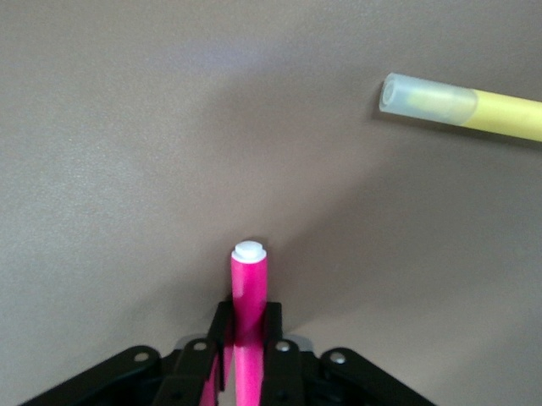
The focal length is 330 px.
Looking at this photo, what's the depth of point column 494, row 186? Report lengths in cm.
Roughly 15.3 cm

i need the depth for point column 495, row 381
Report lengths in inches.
Roughly 7.0 in

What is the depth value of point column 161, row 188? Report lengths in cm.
Roughly 14.5 cm

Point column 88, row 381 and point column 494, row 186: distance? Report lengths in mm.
Roughly 181 mm

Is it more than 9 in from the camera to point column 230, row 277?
No

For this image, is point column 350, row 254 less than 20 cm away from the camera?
Yes

